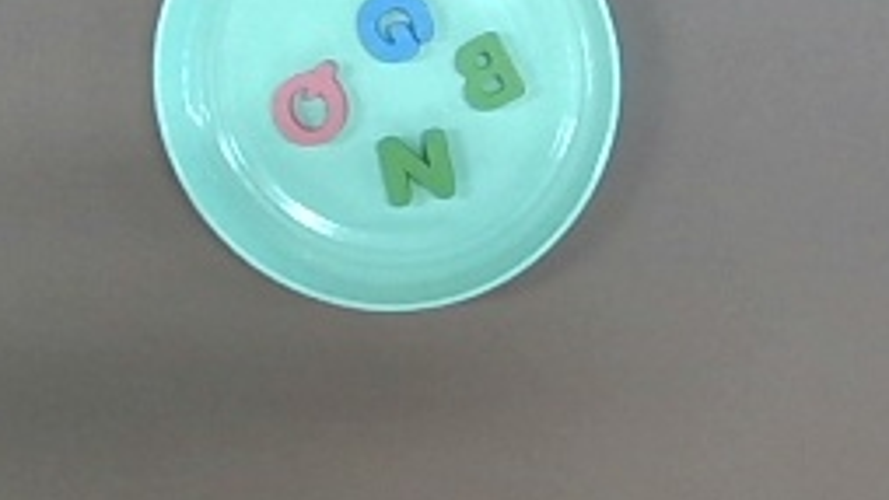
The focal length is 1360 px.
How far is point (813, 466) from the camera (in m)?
0.63
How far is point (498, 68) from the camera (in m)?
0.59
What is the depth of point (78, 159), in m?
0.60
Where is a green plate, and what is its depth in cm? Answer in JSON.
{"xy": [383, 40], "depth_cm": 58.8}
